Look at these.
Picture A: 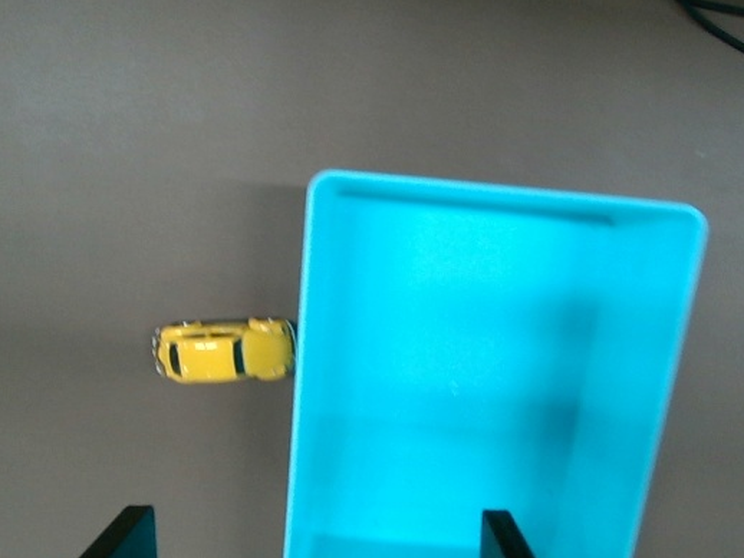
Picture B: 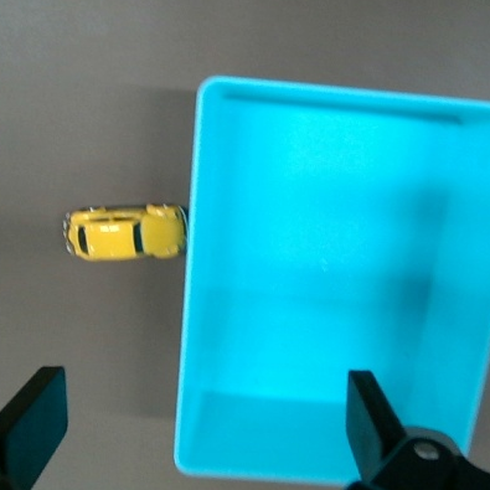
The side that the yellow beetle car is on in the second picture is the left.
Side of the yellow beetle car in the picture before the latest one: left.
